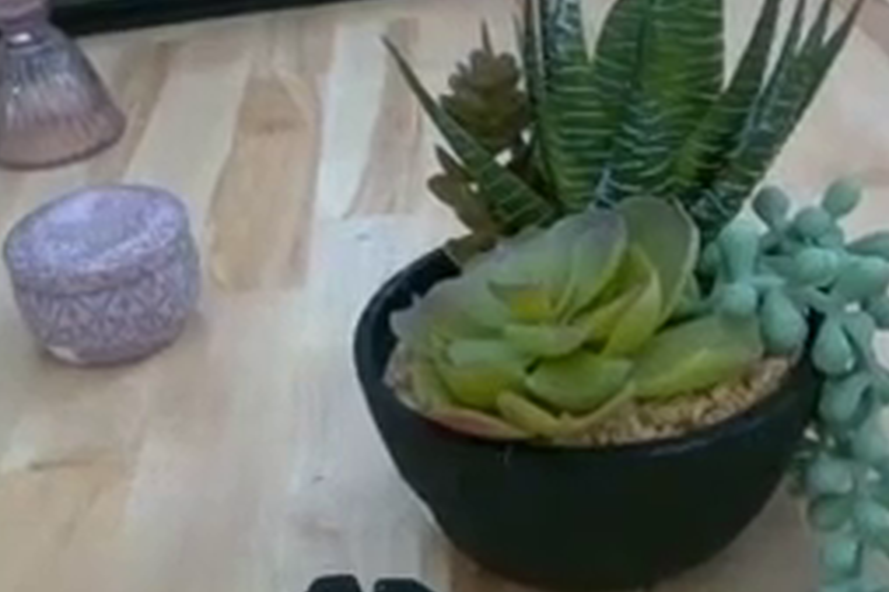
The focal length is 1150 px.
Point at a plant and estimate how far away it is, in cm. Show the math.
Pixel: (540, 341)
Endpoints: (407, 381), (692, 284)
Size in the image = sqrt((692 - 407)^2 + (381 - 284)^2) = 301 px
Real size ≈ 5.8 cm
Depth = focal length * real size / size in the image = 1150 * 5.8 / 301 = 22.2 cm
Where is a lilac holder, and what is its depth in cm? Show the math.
Pixel: (103, 264)
Endpoints: (15, 297), (195, 252)
Size in the image = sqrt((195 - 15)^2 + (297 - 252)^2) = 186 px
Real size ≈ 5.9 cm
Depth = focal length * real size / size in the image = 1150 * 5.9 / 186 = 36.5 cm
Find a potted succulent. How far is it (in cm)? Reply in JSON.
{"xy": [624, 369], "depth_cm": 21.6}
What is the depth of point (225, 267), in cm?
41.9
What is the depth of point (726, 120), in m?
0.242
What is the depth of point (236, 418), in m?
0.342
